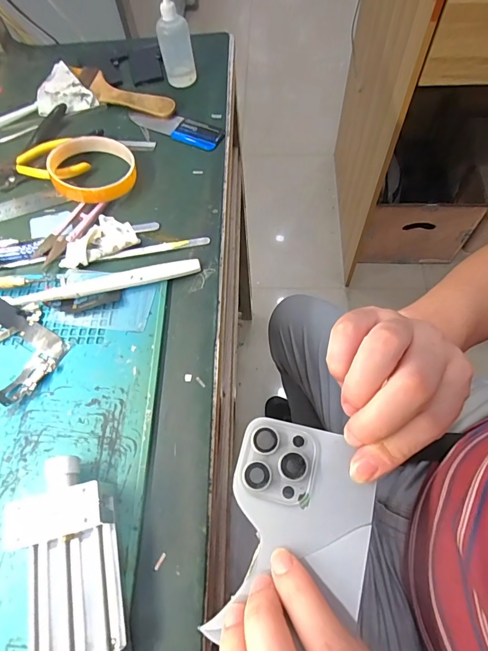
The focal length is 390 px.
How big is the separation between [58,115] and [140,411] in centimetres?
36.4

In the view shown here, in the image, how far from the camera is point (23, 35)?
515 millimetres

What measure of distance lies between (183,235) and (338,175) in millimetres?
1099

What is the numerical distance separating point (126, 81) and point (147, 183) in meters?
0.180

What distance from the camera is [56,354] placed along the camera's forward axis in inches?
12.42

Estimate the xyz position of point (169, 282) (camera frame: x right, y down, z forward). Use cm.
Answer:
(-6.4, -3.8, 33.8)

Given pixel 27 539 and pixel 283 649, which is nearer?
pixel 283 649

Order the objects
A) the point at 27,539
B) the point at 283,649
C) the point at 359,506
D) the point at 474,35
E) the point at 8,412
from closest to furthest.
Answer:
the point at 283,649, the point at 359,506, the point at 27,539, the point at 8,412, the point at 474,35

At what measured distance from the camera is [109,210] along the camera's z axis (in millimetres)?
382

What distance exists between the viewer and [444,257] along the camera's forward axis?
3.916 ft

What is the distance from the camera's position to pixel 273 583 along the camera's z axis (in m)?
0.186

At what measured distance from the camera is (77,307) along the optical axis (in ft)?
1.090

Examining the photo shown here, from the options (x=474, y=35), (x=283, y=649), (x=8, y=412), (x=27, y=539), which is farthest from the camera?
(x=474, y=35)

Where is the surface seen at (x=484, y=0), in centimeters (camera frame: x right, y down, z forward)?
(33.1, -44.8, 53.7)

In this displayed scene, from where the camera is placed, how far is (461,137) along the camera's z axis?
1231 mm

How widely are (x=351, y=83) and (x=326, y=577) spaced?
1161 mm

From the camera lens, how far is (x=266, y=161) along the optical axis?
1545mm

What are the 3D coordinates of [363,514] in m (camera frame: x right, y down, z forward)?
(0.062, 0.098, 0.202)

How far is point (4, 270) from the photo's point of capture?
35.9cm

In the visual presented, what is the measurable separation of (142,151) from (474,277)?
1.147 ft

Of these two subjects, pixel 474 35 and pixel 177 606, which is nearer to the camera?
pixel 177 606

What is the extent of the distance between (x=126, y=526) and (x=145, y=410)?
0.253 feet

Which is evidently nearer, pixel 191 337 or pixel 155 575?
pixel 155 575
